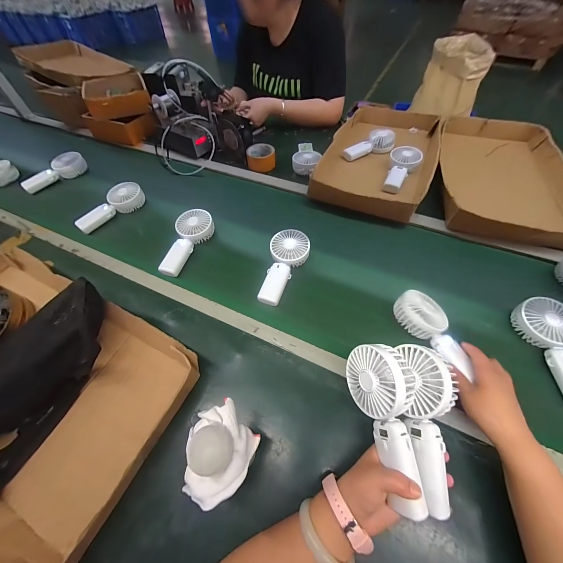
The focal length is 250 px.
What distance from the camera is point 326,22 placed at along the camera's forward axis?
0.794 m

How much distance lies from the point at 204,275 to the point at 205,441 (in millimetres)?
385

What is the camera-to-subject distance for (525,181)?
2.375 ft

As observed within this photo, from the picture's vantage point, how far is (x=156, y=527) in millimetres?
331

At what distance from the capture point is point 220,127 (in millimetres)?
786

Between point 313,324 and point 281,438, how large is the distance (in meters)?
0.233

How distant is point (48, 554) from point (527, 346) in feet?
2.501

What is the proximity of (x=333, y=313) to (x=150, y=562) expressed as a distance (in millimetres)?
456

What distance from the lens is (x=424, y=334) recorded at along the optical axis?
43.3cm

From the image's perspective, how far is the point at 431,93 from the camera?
1.465 metres

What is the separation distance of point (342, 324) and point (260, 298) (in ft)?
0.608

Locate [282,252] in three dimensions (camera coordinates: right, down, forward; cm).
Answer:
(0.3, -6.3, 55.2)

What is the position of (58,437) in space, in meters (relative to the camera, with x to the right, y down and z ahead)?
(-0.337, 0.237, 0.384)

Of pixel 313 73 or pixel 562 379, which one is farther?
pixel 313 73

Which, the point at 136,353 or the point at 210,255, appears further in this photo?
the point at 210,255

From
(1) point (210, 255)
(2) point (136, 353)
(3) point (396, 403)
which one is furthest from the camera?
(1) point (210, 255)

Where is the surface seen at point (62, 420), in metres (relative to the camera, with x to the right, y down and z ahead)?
(-0.342, 0.218, 0.396)

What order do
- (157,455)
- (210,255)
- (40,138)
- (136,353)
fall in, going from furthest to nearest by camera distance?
(40,138) > (210,255) > (136,353) > (157,455)

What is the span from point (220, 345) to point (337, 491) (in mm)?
277

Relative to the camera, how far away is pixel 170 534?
0.328m

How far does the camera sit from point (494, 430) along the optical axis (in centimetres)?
31.6

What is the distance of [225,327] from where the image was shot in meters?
0.481

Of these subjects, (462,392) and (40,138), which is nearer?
(462,392)
